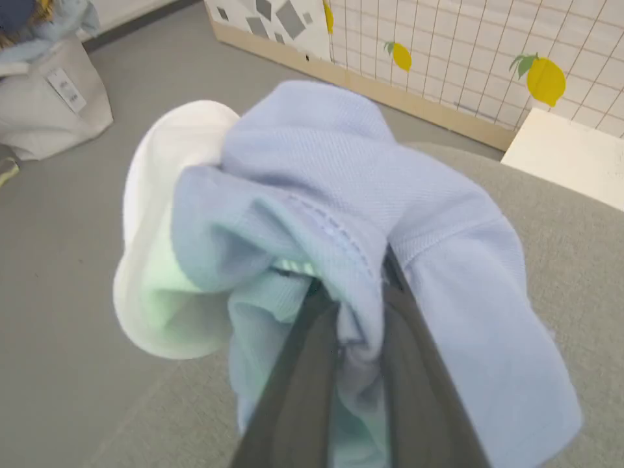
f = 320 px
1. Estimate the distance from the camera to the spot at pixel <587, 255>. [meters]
Around 0.217 m
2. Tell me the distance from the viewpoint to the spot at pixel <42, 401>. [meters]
Around 0.601 m
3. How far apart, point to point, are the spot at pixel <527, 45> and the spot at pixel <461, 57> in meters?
Around 0.142 m
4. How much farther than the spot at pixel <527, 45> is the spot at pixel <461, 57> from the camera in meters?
Around 0.105 m
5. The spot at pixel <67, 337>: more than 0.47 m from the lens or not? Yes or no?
Yes
